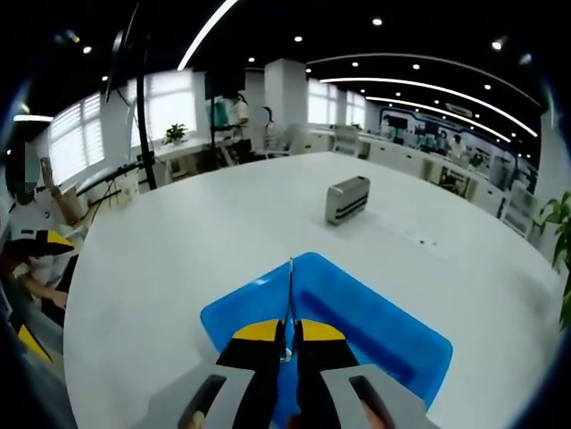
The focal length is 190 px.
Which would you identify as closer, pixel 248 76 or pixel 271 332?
pixel 271 332

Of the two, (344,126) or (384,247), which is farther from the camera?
(344,126)

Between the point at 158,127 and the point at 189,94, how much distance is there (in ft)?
3.261

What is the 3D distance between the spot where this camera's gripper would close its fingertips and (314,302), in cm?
6.6

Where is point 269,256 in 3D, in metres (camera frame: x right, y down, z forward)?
(-0.025, 0.038, 0.257)

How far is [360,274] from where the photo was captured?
0.226 m

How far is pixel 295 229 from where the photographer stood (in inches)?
12.45

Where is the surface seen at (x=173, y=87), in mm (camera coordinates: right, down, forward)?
(-2432, -3011, 2595)

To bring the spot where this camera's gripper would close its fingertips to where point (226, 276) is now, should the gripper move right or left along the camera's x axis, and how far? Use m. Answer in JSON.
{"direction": "left", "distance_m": 0.081}

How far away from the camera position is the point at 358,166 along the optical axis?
73.3cm

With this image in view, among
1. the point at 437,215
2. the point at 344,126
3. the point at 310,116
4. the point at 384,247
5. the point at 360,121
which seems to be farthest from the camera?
the point at 360,121

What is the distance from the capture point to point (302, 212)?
1.206 feet

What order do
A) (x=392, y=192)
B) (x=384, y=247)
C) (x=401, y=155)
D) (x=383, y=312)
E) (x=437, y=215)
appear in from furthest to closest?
(x=401, y=155)
(x=392, y=192)
(x=437, y=215)
(x=384, y=247)
(x=383, y=312)

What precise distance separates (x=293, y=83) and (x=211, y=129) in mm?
2913

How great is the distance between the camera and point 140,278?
20.2 centimetres

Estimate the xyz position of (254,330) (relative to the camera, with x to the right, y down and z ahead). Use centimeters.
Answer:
(-1.7, 5.1, 8.5)

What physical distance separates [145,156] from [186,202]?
1.480ft

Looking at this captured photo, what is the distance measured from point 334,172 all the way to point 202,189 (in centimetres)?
44.1

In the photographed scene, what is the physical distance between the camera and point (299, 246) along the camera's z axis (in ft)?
0.911

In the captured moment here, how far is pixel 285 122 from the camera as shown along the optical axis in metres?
3.614

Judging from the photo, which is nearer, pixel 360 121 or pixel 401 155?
pixel 401 155

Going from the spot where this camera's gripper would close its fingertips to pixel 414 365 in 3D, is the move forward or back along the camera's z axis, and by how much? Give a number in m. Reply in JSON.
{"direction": "back", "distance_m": 0.021}

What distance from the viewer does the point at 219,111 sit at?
1390 mm

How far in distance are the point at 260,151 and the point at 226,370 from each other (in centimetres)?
230.1

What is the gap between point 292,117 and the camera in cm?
364.8

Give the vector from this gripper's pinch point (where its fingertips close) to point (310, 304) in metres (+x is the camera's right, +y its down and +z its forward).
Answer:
(0.019, 0.017, 0.060)

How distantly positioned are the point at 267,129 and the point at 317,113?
3.697 m
